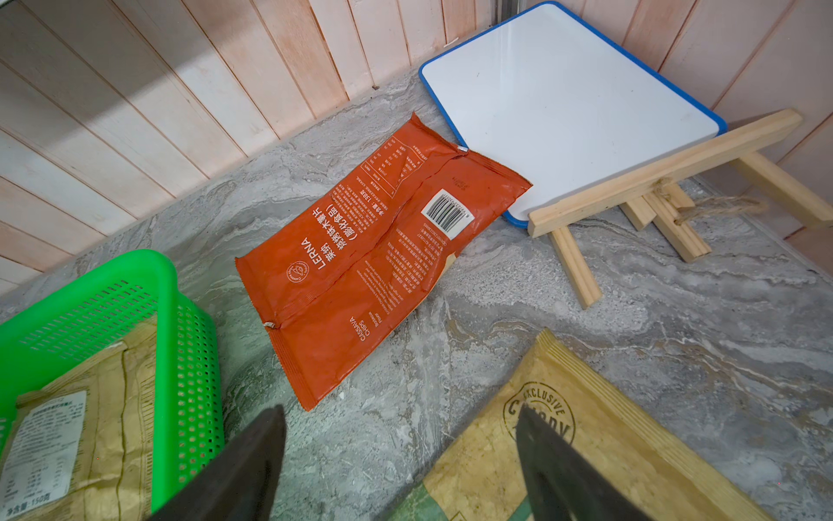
Query: Placing a thin print of this photo face down on a lightbox and looking down through the paper, which side would the CHIPS bag at x=613, y=439 appear on: left or right?
Result: Left.
Query: If the image were mistakenly rotated a full 360 degrees, which side of centre would the CHIPS bag at x=613, y=439 land on, left or right?
Result: Right.
